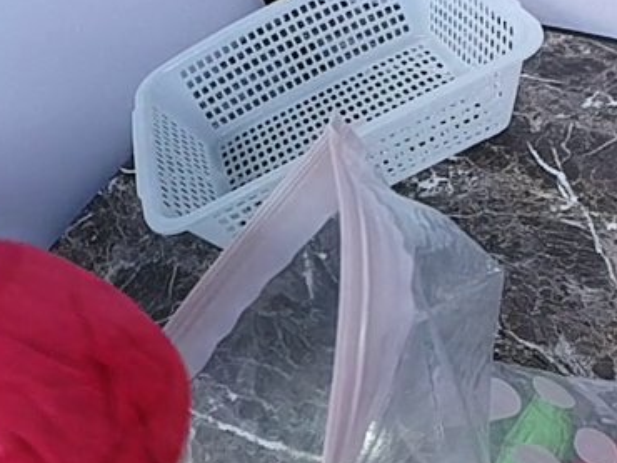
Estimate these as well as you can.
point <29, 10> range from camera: 60 cm
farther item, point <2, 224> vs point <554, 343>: point <2, 224>
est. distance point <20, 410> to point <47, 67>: 68 cm
